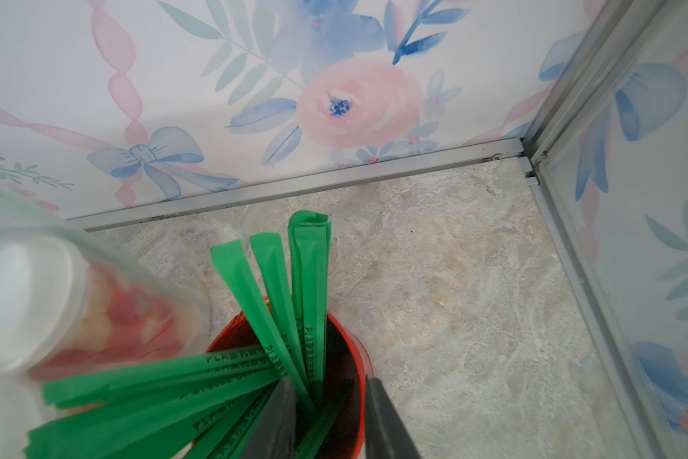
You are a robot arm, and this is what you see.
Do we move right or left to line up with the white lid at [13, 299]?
Left
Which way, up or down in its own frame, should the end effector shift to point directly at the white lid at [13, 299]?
Down
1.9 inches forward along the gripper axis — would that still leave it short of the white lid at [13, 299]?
Yes
